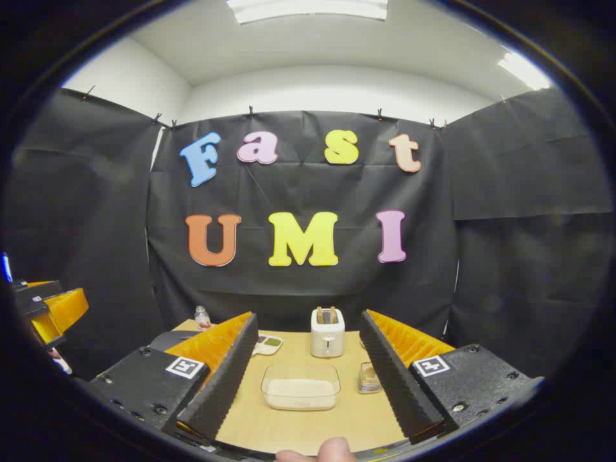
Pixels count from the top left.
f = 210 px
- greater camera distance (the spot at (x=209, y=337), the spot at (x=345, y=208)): the spot at (x=345, y=208)
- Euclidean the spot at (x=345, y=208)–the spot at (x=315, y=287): 0.488 m
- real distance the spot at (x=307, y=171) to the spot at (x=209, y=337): 1.079 m
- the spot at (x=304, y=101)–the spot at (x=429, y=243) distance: 1.460 m
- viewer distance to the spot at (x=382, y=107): 1.290 m
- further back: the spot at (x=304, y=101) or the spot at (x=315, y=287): the spot at (x=304, y=101)
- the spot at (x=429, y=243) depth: 1.035 m
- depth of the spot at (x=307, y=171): 1.082 m
